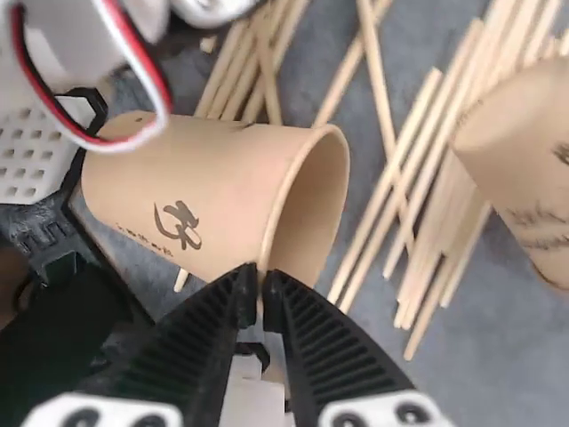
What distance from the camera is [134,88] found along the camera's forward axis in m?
0.20

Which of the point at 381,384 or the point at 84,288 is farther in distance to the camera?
the point at 84,288

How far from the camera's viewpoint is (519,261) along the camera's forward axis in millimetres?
235

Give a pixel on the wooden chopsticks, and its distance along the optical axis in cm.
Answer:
(427, 205), 22.3 cm

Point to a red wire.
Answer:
[147,64]

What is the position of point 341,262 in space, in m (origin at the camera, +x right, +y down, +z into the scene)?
(0.027, 0.028, 0.232)

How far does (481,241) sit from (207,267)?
0.530ft

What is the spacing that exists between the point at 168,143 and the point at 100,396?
9.7cm

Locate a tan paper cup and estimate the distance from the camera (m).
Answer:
(214, 209), 0.138 m

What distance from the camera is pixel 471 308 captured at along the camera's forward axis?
0.25m

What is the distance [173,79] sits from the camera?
195mm

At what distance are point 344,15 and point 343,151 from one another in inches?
2.75

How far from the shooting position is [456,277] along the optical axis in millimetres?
234

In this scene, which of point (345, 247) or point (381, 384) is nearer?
point (381, 384)

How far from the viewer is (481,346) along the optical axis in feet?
0.84

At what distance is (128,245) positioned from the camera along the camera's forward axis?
0.740 ft

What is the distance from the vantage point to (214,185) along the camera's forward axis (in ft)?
0.46

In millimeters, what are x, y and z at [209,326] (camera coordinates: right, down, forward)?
(-22, 29, 103)

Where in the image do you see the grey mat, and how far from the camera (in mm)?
(507, 365), 263 mm

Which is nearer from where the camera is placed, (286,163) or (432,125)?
(286,163)

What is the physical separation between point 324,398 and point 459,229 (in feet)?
0.56
